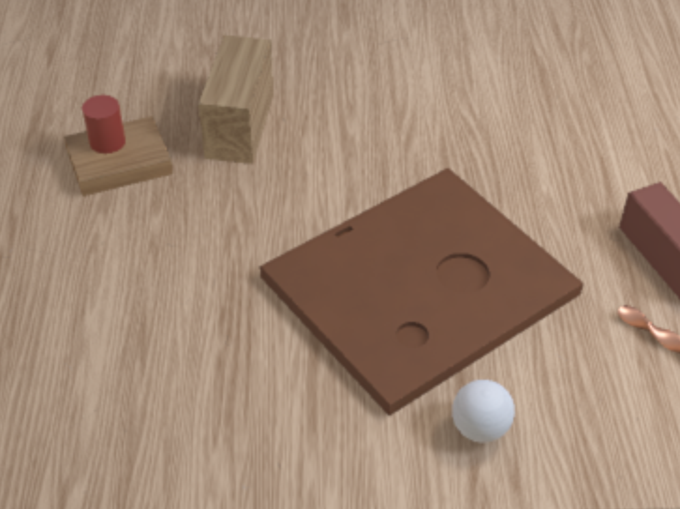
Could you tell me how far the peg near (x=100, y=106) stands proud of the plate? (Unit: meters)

0.036 m.

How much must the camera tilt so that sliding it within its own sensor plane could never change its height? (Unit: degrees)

43 deg.

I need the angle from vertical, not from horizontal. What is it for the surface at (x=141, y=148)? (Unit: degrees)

90 deg.

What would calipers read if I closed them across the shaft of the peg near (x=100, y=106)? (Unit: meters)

0.028 m.

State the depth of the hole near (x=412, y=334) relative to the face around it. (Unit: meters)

0.005 m.

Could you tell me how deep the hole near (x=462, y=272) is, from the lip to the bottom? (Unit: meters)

0.005 m.

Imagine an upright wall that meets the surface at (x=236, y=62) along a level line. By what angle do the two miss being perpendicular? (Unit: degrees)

0 deg.

